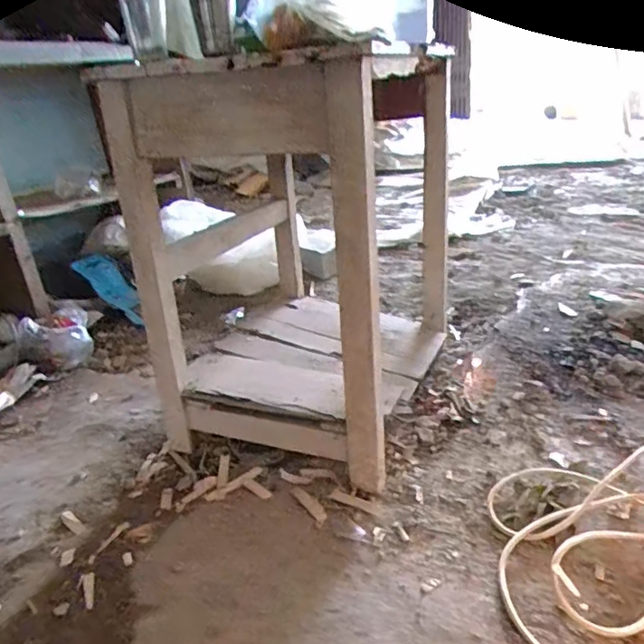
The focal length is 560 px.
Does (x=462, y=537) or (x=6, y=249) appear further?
(x=6, y=249)

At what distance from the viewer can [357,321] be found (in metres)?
0.860

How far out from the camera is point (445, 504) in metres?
0.949

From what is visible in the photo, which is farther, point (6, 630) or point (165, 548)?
point (165, 548)

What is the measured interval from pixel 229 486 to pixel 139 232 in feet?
1.597

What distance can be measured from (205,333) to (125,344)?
0.855 ft

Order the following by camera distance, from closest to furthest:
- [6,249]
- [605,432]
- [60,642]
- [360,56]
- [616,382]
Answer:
[360,56] < [60,642] < [605,432] < [616,382] < [6,249]

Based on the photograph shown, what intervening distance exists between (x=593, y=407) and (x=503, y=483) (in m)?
0.322

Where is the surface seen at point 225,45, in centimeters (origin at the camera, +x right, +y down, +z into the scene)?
(-14.9, -42.7, 87.0)

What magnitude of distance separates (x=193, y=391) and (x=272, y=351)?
0.256m

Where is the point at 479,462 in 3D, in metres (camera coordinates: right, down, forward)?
(0.292, 0.260, 1.042)

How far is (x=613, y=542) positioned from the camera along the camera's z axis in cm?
83.3

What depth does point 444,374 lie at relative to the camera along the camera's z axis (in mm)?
1335

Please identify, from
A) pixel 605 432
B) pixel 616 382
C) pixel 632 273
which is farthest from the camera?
pixel 632 273

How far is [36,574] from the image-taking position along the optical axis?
914 mm

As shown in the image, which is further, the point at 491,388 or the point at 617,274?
the point at 617,274

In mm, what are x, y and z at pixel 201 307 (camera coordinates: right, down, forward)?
(-391, -45, 1824)

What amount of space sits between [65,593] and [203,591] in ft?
0.692

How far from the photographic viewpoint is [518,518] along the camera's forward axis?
0.892 metres

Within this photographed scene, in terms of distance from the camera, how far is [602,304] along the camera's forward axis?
153.4 centimetres

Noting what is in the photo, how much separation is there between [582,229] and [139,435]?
6.261 feet

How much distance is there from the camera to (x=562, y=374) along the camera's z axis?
1.262 m

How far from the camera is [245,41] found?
88.3 centimetres
